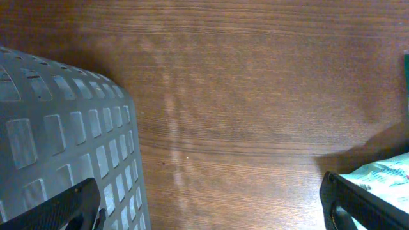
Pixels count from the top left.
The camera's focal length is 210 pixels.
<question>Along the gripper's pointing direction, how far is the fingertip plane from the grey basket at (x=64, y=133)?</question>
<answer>5.2 centimetres</answer>
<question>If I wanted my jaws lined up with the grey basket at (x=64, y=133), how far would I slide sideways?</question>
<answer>Left by 9.8 centimetres</answer>
